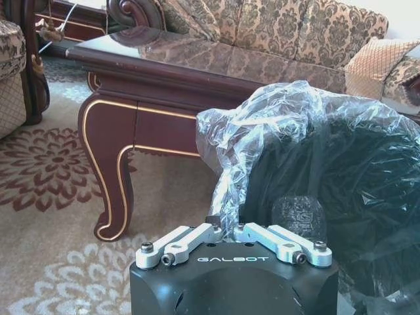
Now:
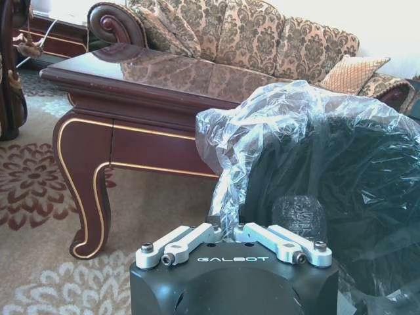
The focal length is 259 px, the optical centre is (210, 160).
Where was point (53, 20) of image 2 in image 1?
[73, 5]
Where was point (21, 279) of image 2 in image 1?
[49, 258]
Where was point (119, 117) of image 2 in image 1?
[143, 99]
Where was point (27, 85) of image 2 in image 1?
[49, 71]
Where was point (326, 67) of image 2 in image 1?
[351, 50]
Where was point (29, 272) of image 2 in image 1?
[56, 252]
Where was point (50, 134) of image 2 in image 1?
[73, 118]
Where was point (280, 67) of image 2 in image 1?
[302, 52]
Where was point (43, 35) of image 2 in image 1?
[63, 20]
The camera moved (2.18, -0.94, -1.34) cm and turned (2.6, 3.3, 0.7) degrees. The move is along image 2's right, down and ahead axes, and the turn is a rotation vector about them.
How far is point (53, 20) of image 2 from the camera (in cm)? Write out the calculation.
In image 1: (73, 5)
Lens distortion: small
With the camera's turn undone = (73, 5) rotated by (-2.6, -3.3, -0.7) degrees = (55, 18)
Shift in x = 55 - 53 = 2 px, too small to triangulate
Depth: about 139.7 cm
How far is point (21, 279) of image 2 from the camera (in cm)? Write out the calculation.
In image 1: (49, 258)
Lens distortion: small
With the camera's turn undone = (49, 258) rotated by (-2.6, -3.3, -0.7) degrees = (26, 278)
Shift in x = 26 - 21 = 5 px, too small to triangulate
Depth: about 59.7 cm
